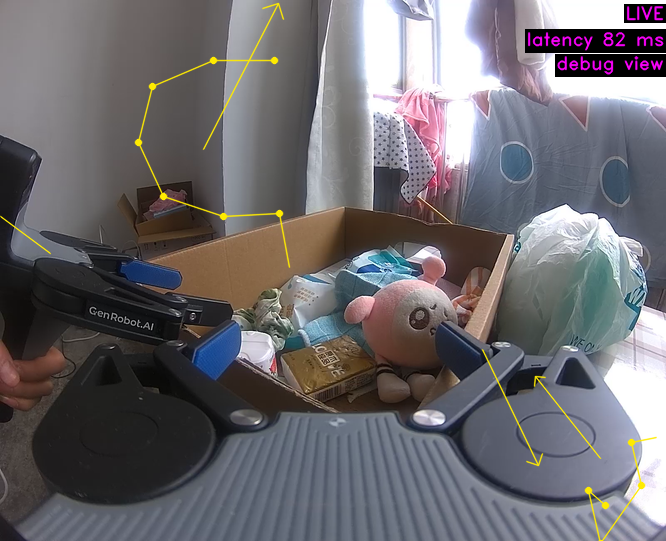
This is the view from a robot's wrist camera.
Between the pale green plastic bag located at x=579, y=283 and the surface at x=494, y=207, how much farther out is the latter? Around 129.0 centimetres, I think.
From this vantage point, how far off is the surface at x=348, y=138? I'd say 92.3 centimetres.
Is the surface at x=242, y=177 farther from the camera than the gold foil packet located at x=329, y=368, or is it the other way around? Farther: the surface at x=242, y=177
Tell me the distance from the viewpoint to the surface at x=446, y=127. 174.3 centimetres or so.
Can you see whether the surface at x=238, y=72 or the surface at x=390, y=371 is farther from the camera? Looks like the surface at x=238, y=72.
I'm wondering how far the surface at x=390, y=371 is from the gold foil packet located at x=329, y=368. 5.6 centimetres or so.
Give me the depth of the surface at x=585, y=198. I'd say 105.6 centimetres.
